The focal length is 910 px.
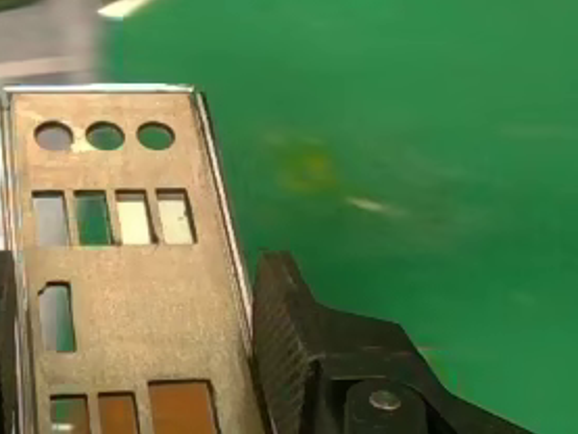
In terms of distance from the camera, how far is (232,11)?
0.805m

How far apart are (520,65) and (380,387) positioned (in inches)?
25.48

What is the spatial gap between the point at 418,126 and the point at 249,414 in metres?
0.549

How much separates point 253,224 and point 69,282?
451 millimetres

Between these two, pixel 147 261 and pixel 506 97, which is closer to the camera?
pixel 147 261

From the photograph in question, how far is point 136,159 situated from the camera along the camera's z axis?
0.193 m

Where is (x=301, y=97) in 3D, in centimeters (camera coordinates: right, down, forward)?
(0.6, -9.1, 71.7)

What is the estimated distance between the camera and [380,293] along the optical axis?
1.906ft

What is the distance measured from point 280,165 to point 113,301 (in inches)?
19.55

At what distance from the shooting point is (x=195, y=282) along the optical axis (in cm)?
17.7

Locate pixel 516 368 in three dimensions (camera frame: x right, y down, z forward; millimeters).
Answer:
(122, 85, 544)

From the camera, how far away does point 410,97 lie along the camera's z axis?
2.349 feet

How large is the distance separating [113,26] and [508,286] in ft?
1.332

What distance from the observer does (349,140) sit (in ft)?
2.239

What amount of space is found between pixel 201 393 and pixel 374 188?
49.1cm

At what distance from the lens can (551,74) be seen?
735 mm

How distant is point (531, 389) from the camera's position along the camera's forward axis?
53.4 cm

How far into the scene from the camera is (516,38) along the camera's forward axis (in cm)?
76.7

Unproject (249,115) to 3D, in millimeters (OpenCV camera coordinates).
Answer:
(-33, -76, 702)
